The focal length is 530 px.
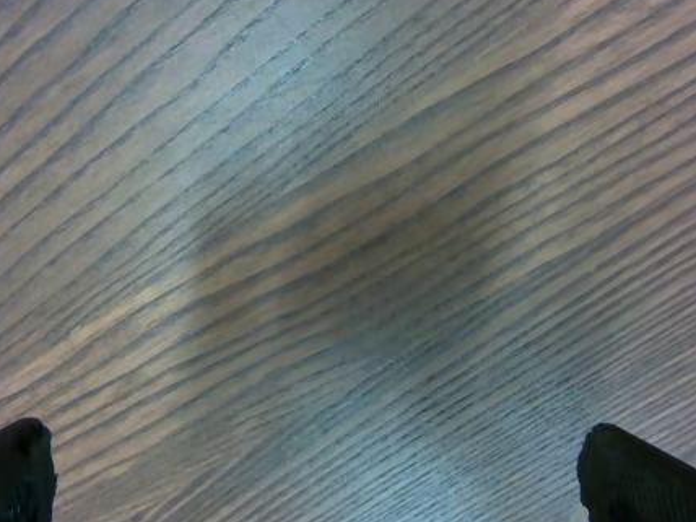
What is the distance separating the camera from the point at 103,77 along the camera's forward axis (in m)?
0.170

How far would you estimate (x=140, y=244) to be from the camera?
0.182m

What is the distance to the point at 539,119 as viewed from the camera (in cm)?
17.3

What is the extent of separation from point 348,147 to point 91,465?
0.511 feet

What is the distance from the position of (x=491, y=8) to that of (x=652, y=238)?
9.4 cm

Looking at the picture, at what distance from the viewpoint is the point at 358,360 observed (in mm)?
191

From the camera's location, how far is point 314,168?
0.579 feet

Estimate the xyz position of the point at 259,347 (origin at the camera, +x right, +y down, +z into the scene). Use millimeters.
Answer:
(-32, 31, 190)

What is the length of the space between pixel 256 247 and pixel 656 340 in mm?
145

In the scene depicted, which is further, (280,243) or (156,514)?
(156,514)

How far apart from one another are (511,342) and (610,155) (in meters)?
0.071

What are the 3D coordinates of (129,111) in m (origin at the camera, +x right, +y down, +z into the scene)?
(-0.073, -0.050, 0.172)

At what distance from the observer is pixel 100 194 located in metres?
0.178

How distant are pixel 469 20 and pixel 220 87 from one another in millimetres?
82

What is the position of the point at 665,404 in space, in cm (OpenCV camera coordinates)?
(11.6, 5.2, 19.6)

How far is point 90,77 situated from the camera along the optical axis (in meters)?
0.170

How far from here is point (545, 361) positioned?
192 millimetres

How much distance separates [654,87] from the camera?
0.171 metres

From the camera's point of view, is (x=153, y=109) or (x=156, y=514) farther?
(x=156, y=514)

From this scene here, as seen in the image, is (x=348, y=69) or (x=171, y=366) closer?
(x=348, y=69)

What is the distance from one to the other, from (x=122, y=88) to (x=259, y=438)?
13.3 centimetres
